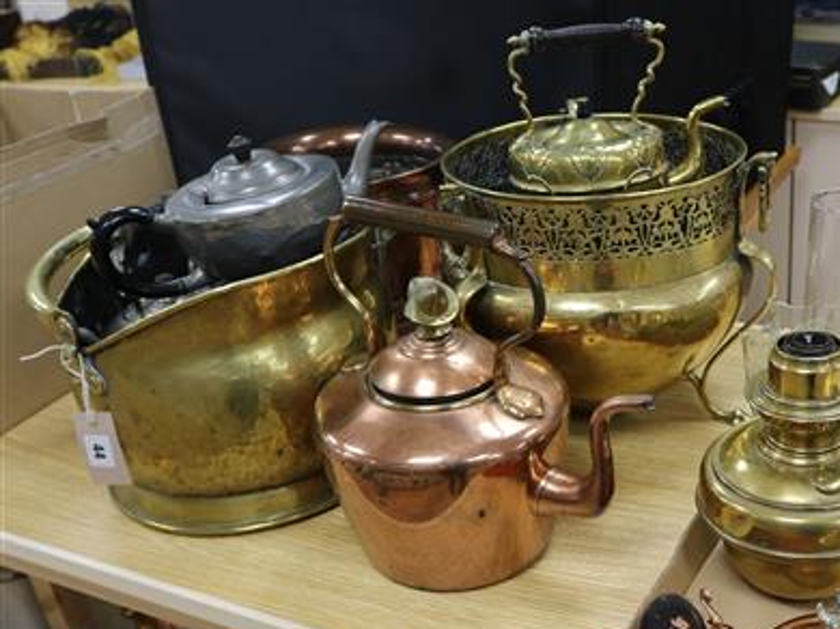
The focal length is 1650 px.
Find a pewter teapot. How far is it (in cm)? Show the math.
Position in the image: (238, 218)
Endpoints: (98, 270), (369, 166)
Size in the image = sqrt((369 - 98)^2 + (270 - 166)^2) = 290 px
True size ≈ 23.4 cm
Depth = focal length * true size / size in the image = 1650 * 23.4 / 290 = 133.1 cm
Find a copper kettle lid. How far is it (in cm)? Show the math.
Position in the image: (434, 354)
Endpoints: (412, 403), (455, 294)
Size in the image = sqrt((455 - 412)^2 + (403 - 294)^2) = 117 px
True size ≈ 9.1 cm
Depth = focal length * true size / size in the image = 1650 * 9.1 / 117 = 128.3 cm
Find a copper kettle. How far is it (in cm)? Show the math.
Position in the image: (455, 431)
Endpoints: (403, 207), (490, 582)
Size in the image = sqrt((490 - 403)^2 + (582 - 207)^2) = 385 px
True size ≈ 29.4 cm
Depth = focal length * true size / size in the image = 1650 * 29.4 / 385 = 126.0 cm
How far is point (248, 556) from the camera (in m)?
1.359
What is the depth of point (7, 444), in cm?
155.3
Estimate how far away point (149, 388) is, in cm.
132.9
